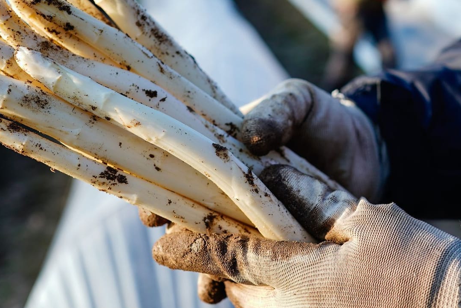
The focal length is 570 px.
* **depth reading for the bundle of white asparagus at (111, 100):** 30.9 cm.
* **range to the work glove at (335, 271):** 30.6 cm.
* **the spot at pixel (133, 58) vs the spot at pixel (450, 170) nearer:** The spot at pixel (133, 58).
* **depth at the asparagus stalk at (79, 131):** 31.7 cm.
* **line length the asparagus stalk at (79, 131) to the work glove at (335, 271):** 15.8 cm.
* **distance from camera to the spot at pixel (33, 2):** 31.1 cm.
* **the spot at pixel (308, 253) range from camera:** 31.3 cm.
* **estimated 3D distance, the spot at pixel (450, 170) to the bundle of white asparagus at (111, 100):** 25.7 cm.
